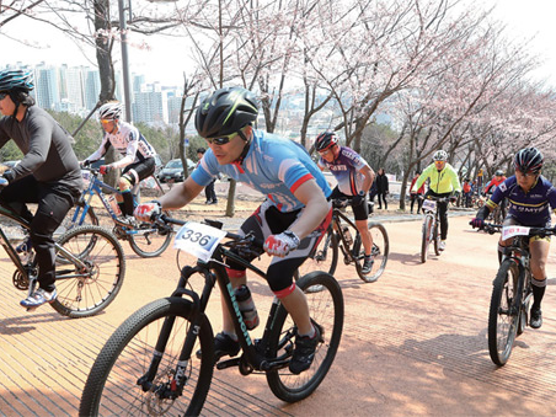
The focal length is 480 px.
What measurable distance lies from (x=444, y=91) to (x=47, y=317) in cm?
2332

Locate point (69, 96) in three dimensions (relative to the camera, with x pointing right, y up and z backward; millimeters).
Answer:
(-23689, 12728, -53217)

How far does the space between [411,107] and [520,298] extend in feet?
73.6

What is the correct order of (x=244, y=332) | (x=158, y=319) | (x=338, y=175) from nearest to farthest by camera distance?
(x=158, y=319) → (x=244, y=332) → (x=338, y=175)

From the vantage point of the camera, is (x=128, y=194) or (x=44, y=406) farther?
(x=128, y=194)

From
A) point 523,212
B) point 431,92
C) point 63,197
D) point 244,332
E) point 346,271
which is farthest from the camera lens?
point 431,92

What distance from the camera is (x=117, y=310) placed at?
472cm

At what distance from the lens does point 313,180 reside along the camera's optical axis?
9.12ft

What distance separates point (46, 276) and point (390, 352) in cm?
307

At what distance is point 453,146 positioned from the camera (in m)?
29.4

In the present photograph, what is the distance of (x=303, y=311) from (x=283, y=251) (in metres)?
0.79

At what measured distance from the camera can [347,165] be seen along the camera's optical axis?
633 cm

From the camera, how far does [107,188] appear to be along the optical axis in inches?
264

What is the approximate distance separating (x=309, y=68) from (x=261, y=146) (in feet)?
45.2

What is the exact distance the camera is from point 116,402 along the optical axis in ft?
8.87

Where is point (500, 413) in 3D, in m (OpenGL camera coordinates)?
(1.50, -1.40, -3.43)

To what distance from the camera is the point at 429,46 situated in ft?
55.0

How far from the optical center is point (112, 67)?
13.6 meters

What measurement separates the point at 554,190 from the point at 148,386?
14.7 feet

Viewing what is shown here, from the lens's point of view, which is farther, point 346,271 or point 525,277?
point 346,271

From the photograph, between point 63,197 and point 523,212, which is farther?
point 523,212

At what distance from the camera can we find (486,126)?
30437 mm

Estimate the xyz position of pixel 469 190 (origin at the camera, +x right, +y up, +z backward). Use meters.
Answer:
(11.40, 1.11, -30.11)
